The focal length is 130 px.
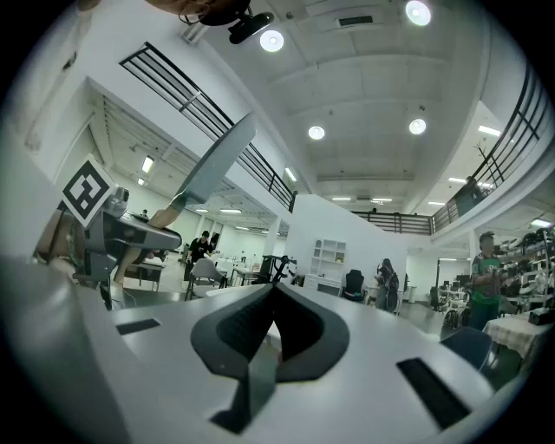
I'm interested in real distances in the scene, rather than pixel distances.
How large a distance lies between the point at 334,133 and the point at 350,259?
4773mm

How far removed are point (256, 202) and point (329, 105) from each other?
4.201 m

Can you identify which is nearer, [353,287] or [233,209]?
[353,287]

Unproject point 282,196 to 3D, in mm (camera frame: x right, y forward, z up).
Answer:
(156, 4892, 881)

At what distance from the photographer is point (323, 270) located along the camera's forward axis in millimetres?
3691

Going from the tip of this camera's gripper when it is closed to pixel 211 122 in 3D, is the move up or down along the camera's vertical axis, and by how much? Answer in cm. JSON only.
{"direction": "up", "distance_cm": 242.7}

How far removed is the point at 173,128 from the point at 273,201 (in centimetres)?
316.7

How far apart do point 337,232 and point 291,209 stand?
2.029m

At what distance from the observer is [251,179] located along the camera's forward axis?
327.6 cm

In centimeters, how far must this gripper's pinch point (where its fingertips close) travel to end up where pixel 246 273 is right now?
338.6

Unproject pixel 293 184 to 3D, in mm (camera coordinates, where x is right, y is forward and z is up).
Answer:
(921, 7626, 2119)

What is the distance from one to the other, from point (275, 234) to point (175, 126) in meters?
3.780

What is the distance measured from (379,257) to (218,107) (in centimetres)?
598.7

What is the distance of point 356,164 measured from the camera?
18.280 ft

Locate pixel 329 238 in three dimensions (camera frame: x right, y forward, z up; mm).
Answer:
(1630, 3992, -592)

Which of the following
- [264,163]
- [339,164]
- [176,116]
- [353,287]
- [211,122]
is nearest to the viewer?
[176,116]

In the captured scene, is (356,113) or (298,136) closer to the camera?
(356,113)

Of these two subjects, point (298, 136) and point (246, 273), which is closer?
point (246, 273)

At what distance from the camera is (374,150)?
447.7 centimetres

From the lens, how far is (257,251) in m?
7.758

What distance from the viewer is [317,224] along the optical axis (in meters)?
4.311

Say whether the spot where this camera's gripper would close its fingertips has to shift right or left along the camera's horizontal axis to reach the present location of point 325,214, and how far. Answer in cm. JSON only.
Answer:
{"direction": "right", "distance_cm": 163.2}

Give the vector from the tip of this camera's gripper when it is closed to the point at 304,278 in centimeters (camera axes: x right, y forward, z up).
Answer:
(74.8, 329.8, -159.6)

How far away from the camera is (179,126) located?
74.43 inches

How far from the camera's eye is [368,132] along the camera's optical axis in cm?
383.9

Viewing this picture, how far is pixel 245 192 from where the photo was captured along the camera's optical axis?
10.484 ft

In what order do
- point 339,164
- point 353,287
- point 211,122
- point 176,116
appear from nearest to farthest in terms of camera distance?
point 176,116 < point 211,122 < point 353,287 < point 339,164
